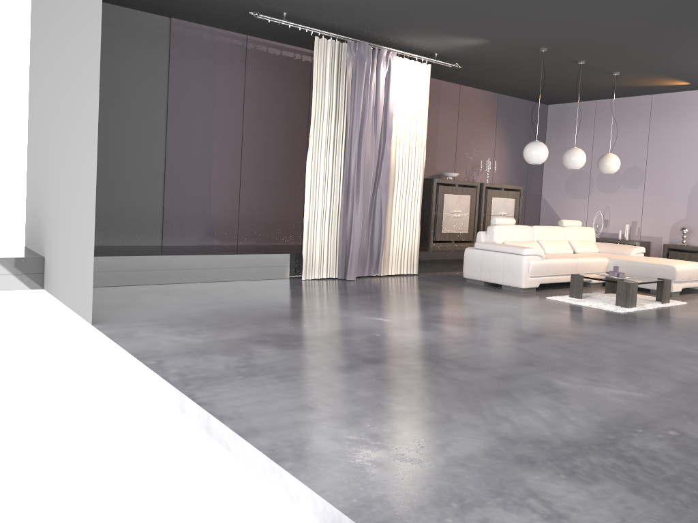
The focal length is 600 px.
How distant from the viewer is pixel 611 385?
11.5 ft

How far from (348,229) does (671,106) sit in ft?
20.2

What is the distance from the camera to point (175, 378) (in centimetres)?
320

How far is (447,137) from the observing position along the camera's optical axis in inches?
396

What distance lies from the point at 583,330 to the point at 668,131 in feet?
20.6

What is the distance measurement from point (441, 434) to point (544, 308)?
12.5 feet

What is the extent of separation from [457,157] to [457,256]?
207 cm

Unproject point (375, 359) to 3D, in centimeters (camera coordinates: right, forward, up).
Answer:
(16, 378, -80)

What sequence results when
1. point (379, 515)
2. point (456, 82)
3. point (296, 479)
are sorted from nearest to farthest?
point (379, 515), point (296, 479), point (456, 82)

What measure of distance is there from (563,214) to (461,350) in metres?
7.99

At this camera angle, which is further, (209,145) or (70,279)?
(209,145)

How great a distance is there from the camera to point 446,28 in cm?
691

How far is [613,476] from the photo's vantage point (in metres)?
2.31

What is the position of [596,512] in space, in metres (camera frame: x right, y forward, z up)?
(0.83, 2.02, -0.94)

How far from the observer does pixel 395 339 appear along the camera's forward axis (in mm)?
4367

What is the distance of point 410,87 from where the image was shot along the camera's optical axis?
7.93 m

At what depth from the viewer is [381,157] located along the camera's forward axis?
7.63 metres

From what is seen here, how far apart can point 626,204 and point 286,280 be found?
6521 millimetres

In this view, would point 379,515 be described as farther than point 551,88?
No

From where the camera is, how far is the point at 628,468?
2.39 meters

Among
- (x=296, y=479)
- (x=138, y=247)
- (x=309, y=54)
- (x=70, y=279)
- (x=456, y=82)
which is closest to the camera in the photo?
(x=296, y=479)

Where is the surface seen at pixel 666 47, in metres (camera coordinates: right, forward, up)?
(3.78, 7.18, 2.19)

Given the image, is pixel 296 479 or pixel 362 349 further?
pixel 362 349
